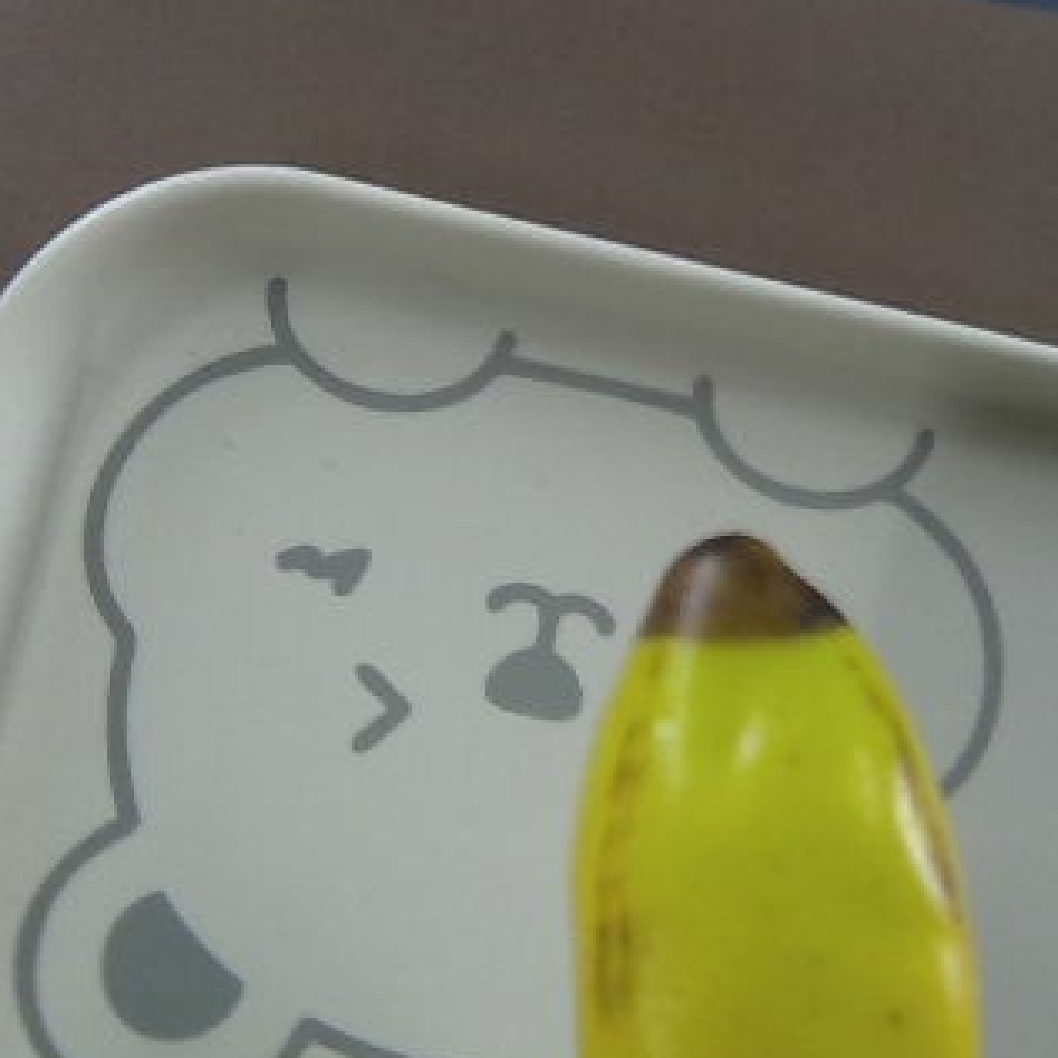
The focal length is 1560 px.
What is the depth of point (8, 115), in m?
0.197
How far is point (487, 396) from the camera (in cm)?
19.4
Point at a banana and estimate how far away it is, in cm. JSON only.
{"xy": [778, 992], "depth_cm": 12.7}
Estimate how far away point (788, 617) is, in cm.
14.9
